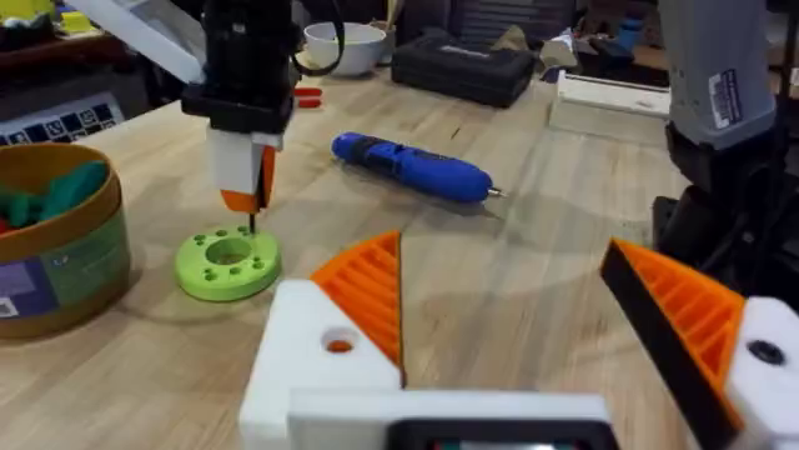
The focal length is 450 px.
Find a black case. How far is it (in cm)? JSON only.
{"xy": [451, 68], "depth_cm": 78.0}
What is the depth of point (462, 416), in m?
0.100
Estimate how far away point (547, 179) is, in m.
0.589
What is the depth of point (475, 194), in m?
0.500
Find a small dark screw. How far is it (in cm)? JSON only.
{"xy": [767, 351], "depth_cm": 13.9}
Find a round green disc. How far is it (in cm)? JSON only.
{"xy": [226, 260], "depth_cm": 41.6}
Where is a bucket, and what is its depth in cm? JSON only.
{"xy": [65, 256], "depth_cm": 31.2}
